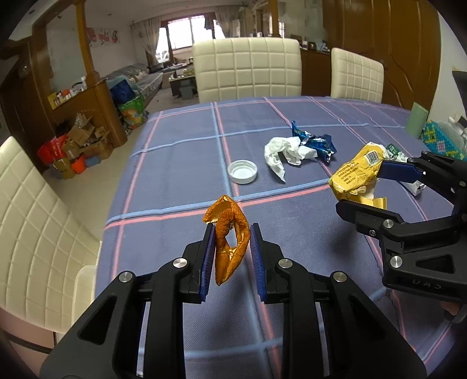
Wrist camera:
where is the round white plastic lid relative to the camera? answer as x, y, z in cm, using x right, y down, z forward. Answer: [1.3, -2.1, 24.9]
Write the position of the shiny blue foil packet relative to the camera as x, y, z, in cm, using the axes x right, y down, z forward. Answer: [13.8, -7.5, 26.6]
Estimate the camera-relative 3D coordinates of the crumpled white paper tissue. Units: cm. Axes: x right, y down, z forward. Answer: [7.8, -5.1, 26.0]
